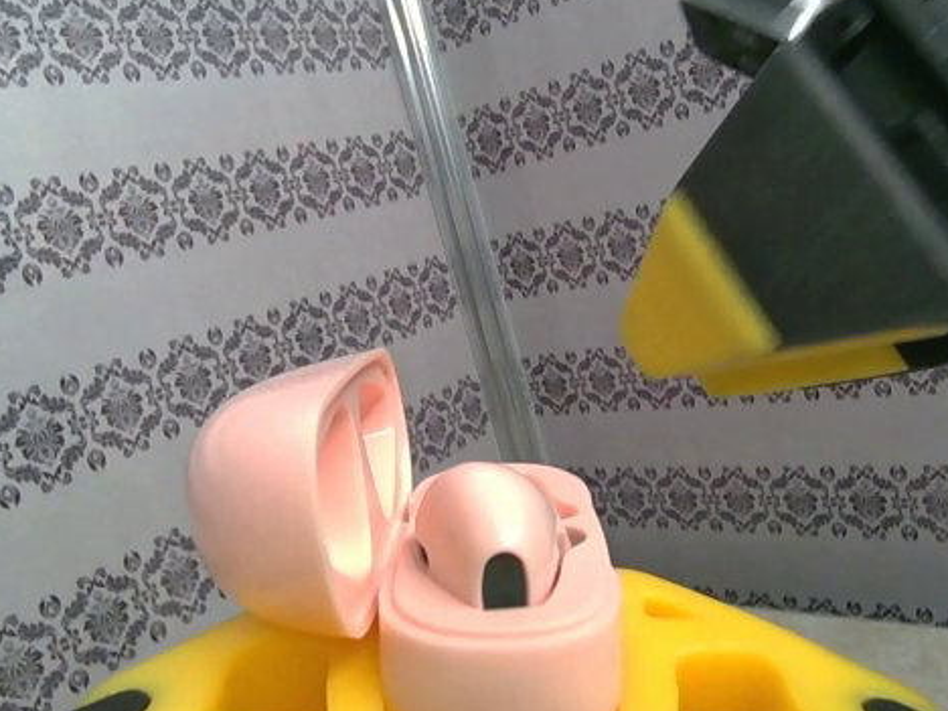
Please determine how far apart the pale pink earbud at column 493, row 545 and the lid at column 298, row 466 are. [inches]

0.7 inches.

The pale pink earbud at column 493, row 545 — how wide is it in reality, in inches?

0.5 inches.

